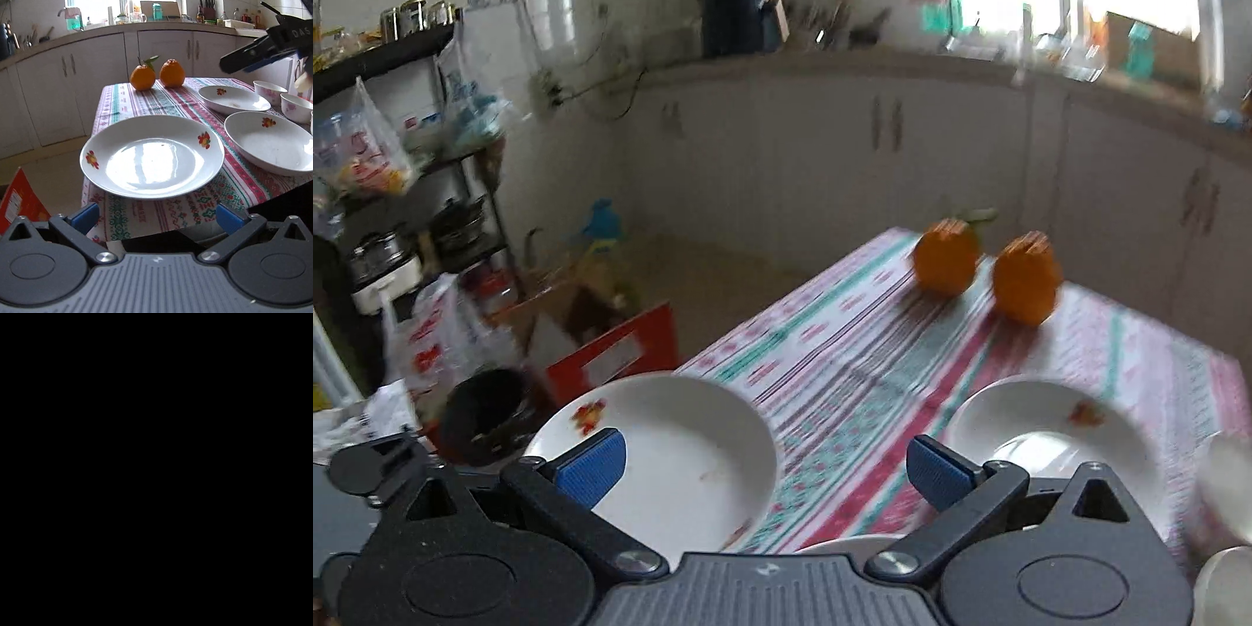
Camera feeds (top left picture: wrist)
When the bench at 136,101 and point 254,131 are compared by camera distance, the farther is the bench at 136,101.
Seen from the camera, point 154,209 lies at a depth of 18.2 centimetres.
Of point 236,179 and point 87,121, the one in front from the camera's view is point 236,179.
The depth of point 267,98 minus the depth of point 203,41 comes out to -62.9 centimetres.
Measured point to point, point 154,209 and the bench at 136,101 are 34.0 centimetres apart.
